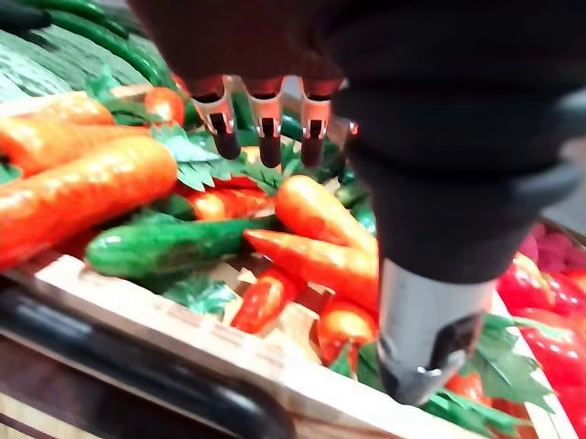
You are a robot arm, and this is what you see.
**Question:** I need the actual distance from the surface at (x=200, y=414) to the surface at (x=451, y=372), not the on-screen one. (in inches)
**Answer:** 4.1 in

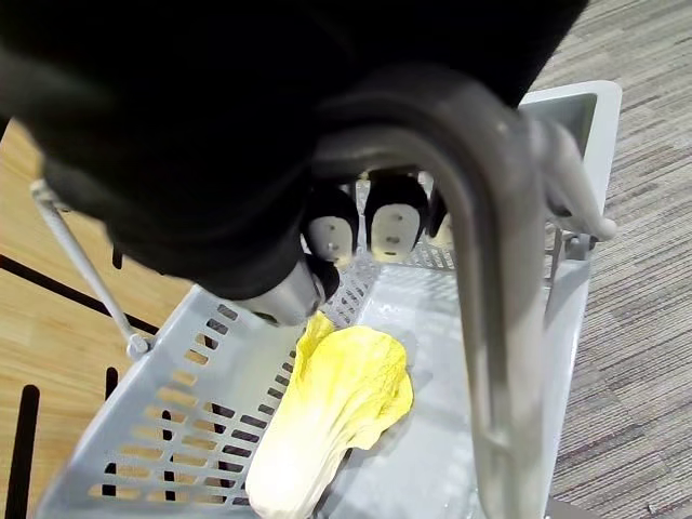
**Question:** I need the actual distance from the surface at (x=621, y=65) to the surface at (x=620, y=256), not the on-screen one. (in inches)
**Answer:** 27.8 in

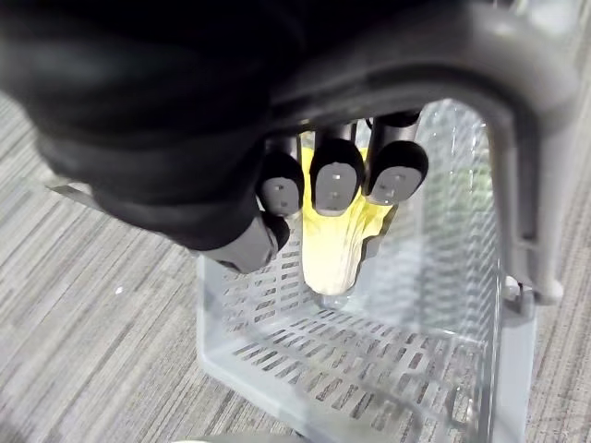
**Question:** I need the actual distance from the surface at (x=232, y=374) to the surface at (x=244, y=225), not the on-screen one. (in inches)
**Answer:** 8.5 in

